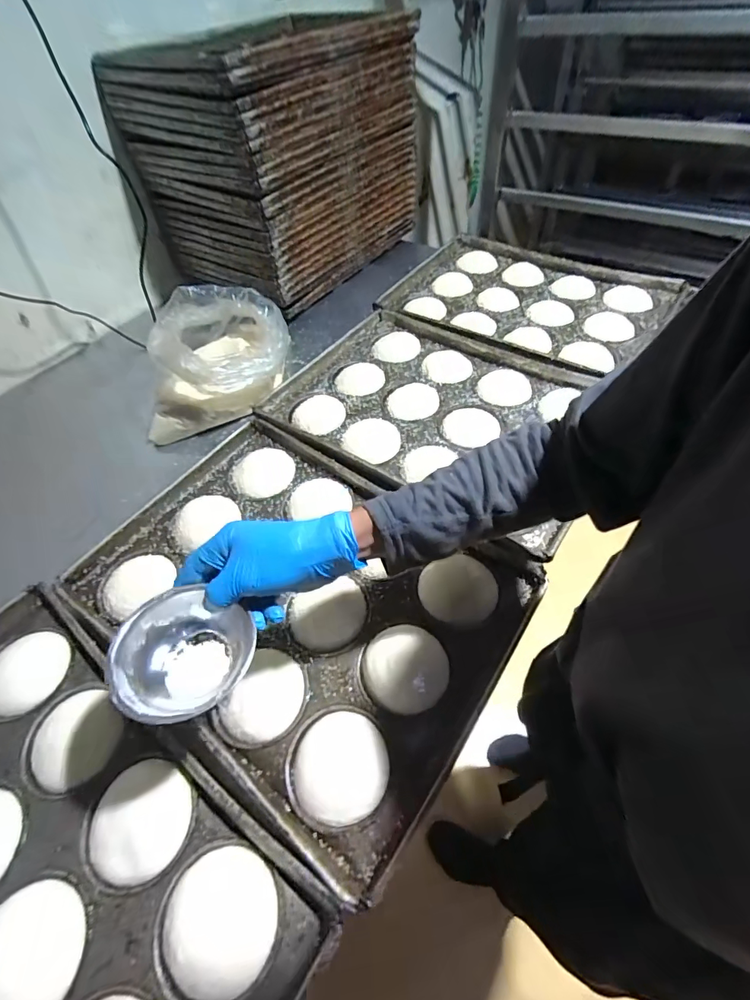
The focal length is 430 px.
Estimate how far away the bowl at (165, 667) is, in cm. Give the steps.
Opposite edges: (106, 656), (253, 655)
Actual span ≈ 12.4 cm
Span in pixels = √((253 - 106)² + (656 - 655)²) = 147 px
Depth = focal length × actual span / span in pixels = 430 × 12.4 / 147 = 36.3 cm
